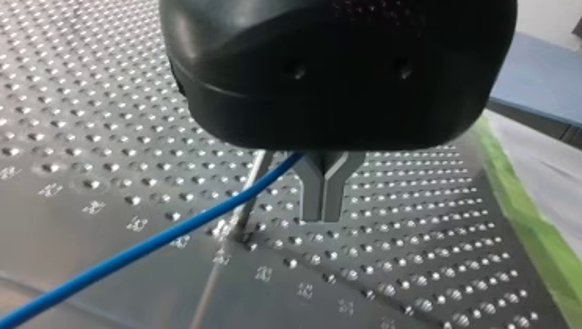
Looking at the spot at [540, 44] and the spot at [523, 63], the one further back is the spot at [540, 44].
Along the camera's viewing axis, the spot at [366, 188] is 13.1 in out.
Taking depth into account, the spot at [44, 226] and the spot at [535, 196] are 17.1 in apart.
